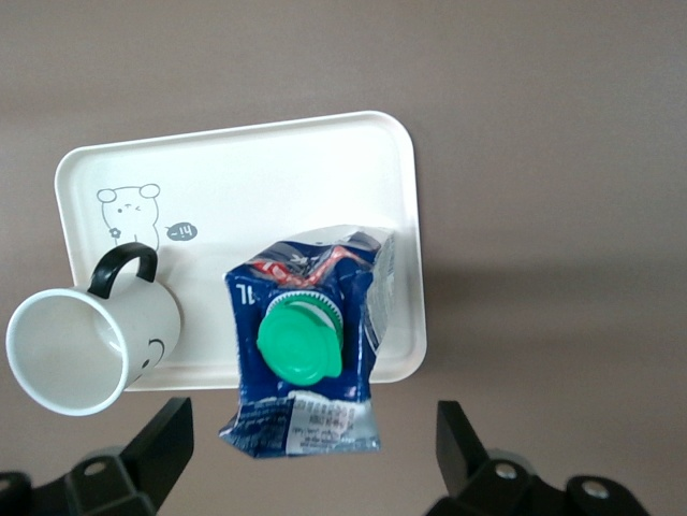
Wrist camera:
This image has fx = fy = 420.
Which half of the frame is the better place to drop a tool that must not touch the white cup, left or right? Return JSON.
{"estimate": "right"}
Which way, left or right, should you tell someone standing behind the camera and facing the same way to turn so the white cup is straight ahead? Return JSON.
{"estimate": "left"}
